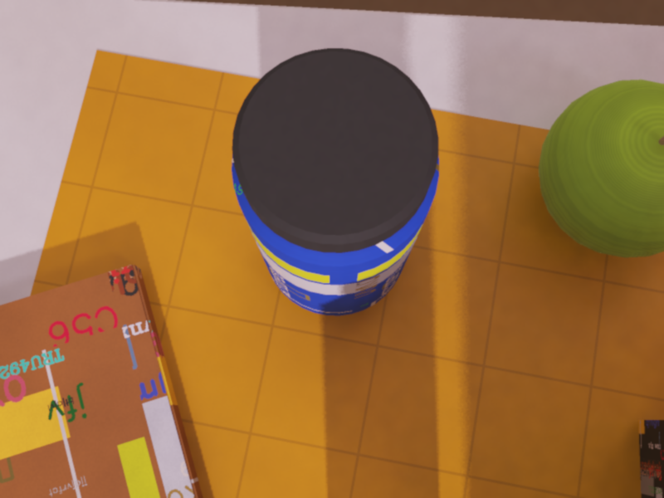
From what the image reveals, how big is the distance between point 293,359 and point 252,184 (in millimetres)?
140

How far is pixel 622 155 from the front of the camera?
287mm

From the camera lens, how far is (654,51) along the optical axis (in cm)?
36.3

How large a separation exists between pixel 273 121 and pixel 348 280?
6.0 cm

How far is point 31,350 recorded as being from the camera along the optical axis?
324mm

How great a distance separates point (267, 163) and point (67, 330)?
0.157 meters

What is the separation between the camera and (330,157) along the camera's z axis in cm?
21.1

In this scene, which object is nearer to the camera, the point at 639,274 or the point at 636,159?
the point at 636,159

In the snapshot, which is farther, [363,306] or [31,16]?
[31,16]

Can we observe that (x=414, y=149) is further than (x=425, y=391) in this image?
No

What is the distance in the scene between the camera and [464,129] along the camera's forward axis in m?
0.355

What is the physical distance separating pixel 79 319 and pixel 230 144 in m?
0.099

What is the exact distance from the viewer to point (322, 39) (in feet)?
1.198

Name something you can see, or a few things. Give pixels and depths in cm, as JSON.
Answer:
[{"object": "jar", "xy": [335, 175], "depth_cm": 21.0}]

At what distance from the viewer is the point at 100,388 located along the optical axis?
1.051ft

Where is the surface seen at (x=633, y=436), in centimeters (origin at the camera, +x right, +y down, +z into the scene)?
(12.3, 7.7, 32.7)

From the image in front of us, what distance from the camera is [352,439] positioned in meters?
0.327

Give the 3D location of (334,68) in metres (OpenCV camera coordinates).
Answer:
(0.001, -0.049, 0.216)
